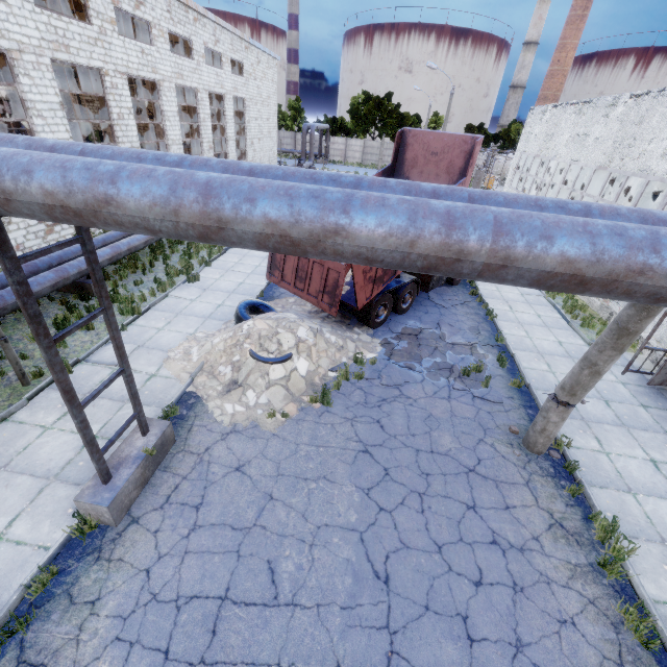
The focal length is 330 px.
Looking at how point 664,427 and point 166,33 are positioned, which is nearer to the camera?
point 664,427

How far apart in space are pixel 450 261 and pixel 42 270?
42.6 ft

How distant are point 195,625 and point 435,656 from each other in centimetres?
322

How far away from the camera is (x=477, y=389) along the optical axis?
9117 millimetres

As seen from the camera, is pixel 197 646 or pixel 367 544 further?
pixel 367 544

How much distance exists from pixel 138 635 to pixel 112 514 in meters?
1.68

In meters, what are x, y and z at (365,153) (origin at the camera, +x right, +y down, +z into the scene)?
(5.34, -30.19, 56.00)

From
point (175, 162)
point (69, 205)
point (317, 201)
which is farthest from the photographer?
point (175, 162)

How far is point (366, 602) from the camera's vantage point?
191 inches

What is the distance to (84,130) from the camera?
3459 cm

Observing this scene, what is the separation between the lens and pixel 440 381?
9.30m

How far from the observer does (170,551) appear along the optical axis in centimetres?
518

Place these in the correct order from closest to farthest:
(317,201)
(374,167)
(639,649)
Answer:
(317,201)
(639,649)
(374,167)

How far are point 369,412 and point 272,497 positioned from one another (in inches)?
119

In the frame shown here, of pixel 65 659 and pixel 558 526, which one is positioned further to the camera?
pixel 558 526

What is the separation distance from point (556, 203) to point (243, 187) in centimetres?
292

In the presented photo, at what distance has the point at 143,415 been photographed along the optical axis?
6039 millimetres

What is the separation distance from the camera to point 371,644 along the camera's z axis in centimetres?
446

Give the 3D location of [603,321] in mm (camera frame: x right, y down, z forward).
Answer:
(10561, -468, 13023)

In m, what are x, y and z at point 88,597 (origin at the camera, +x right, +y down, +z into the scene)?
(-3.40, 3.65, 4.61)

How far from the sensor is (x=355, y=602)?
484 centimetres

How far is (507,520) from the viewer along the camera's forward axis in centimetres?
609

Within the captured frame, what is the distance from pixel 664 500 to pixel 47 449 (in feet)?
40.3
